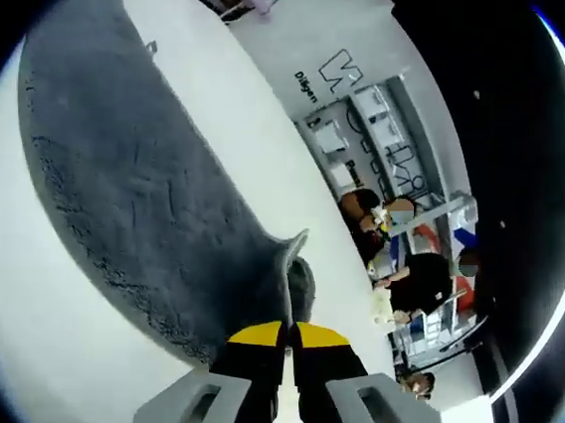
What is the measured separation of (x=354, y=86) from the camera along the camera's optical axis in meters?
2.115

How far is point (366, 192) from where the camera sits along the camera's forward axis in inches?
57.11

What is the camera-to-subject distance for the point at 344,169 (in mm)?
2046

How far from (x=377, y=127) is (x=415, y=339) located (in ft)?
12.280

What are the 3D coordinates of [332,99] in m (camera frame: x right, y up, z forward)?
(0.592, 1.352, 2.224)

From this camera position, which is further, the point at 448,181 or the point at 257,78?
the point at 448,181

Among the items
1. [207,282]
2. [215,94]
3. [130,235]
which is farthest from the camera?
[215,94]

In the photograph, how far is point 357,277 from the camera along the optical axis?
2.374 ft

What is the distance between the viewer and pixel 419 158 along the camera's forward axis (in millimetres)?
2226

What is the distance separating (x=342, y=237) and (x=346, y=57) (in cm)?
239.4

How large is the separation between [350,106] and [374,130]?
0.661 metres

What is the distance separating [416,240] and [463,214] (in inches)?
27.92

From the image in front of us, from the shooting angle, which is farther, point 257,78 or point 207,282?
point 257,78

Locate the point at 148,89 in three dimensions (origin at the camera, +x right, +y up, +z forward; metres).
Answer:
(-0.129, 0.121, 0.148)

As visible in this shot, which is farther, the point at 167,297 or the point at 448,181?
the point at 448,181

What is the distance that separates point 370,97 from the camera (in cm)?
164.2

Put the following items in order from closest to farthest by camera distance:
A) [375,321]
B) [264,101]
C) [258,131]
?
[258,131]
[264,101]
[375,321]

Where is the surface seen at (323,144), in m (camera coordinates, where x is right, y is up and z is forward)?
(0.425, 0.701, 2.083)

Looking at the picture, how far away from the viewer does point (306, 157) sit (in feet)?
2.707

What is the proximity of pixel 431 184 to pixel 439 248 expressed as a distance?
3.673 feet

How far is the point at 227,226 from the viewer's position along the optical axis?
0.182m

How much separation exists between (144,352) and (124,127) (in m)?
0.150

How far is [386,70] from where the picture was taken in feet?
6.326
